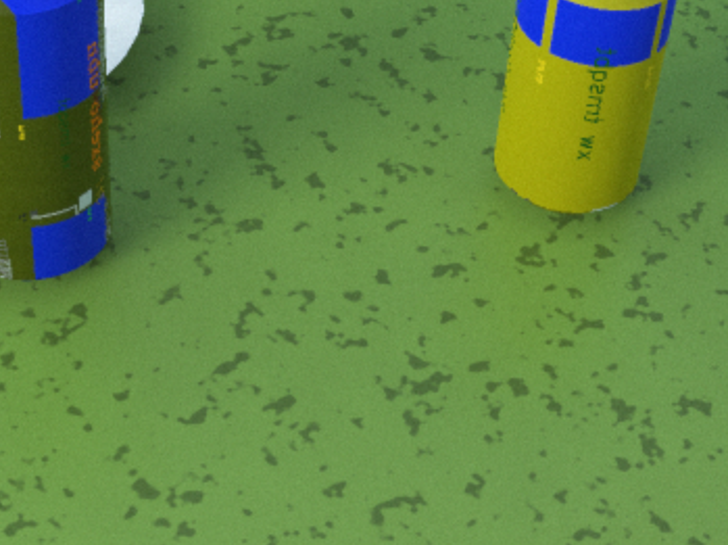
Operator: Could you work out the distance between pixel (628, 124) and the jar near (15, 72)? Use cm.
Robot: Approximately 24.0 cm
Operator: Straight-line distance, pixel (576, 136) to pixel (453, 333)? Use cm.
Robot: Approximately 9.3 cm
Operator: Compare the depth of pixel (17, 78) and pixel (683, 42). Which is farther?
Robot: Pixel (683, 42)
